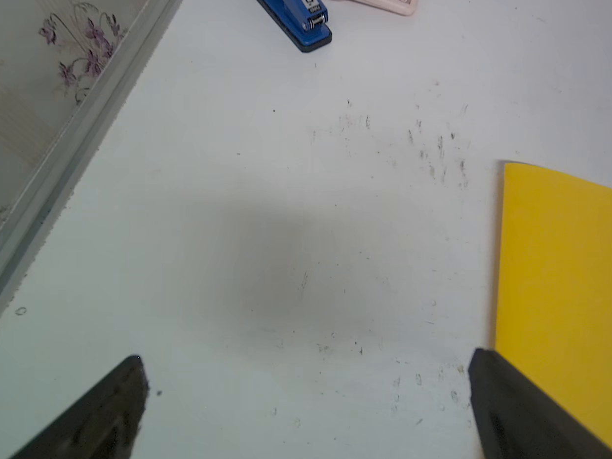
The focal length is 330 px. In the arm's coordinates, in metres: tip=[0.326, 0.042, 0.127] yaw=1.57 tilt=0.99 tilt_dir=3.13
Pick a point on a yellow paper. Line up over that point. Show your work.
Yellow paper: at (578, 314)
Where the gripper would land: (310, 376)
Gap right in the image ≈ 0.177 m
Gap up in the image ≈ 0.033 m
Image right, in the arm's axes = (cos(yaw), sin(yaw)) = (cos(1.57), sin(1.57)) = (0.001, 1.000)
Image up, in the arm's axes = (-sin(yaw), cos(yaw)) = (-1.000, 0.001)
Move = gap right × image right + gap up × image up = 0.177 × (0.001, 1.000) + 0.033 × (-1.000, 0.001) = (-0.033, 0.177) m
New position = tip + move = (0.326, 0.042) + (-0.033, 0.177) = (0.293, 0.219) m
Length of the move = √((-0.033)² + 0.177²) = 0.180 m
Lined up before the move (within 0.02 m)? 0.180 ≥ 0.02, so no
